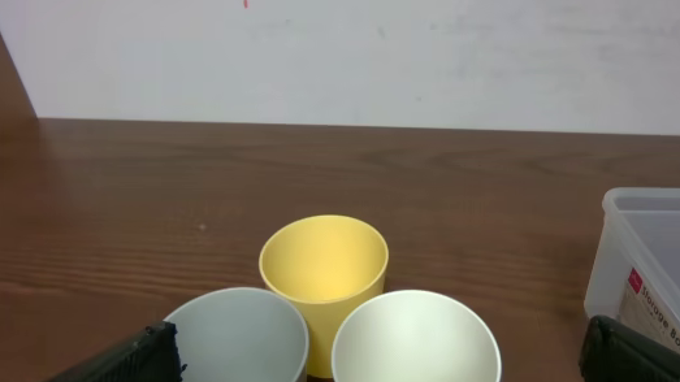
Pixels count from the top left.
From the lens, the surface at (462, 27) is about 0.515 m away.
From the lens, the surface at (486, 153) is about 0.534 m away.
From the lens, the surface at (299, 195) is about 0.465 m away.
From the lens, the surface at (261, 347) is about 0.244 m away.
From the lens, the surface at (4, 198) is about 0.482 m away.
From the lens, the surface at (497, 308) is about 0.318 m away.
